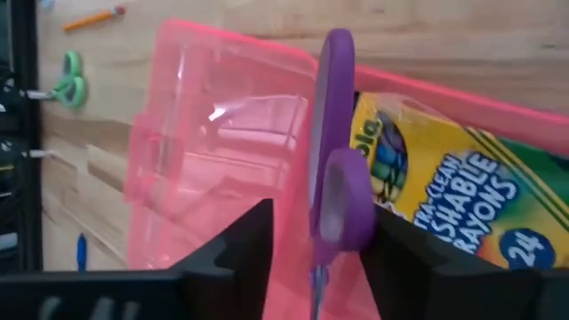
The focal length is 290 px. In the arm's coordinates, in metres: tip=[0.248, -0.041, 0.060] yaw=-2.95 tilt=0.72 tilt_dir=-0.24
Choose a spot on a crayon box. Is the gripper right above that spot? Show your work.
Crayon box: at (444, 190)
Spot straight below the gripper: (382, 187)
Gap right in the image ≈ 0.031 m
Gap up in the image ≈ 0.000 m
Image right, in the arm's axes = (cos(yaw), sin(yaw)) = (cos(-2.95), sin(-2.95)) = (-0.982, -0.190)
Image up, in the arm's axes = (-sin(yaw), cos(yaw)) = (0.190, -0.982)
Move = gap right * image right + gap up * image up = 0.031 * (-0.982, -0.190) + 0.000 * (0.190, -0.982) = (-0.030, -0.006) m
Target = tip + move = (0.248, -0.041) + (-0.030, -0.006) = (0.218, -0.047) m
Length of the move = sqrt((-0.030)^2 + (-0.006)^2) = 0.031 m
Lined up (within 0.02 m)? 0.031 >= 0.02, so no
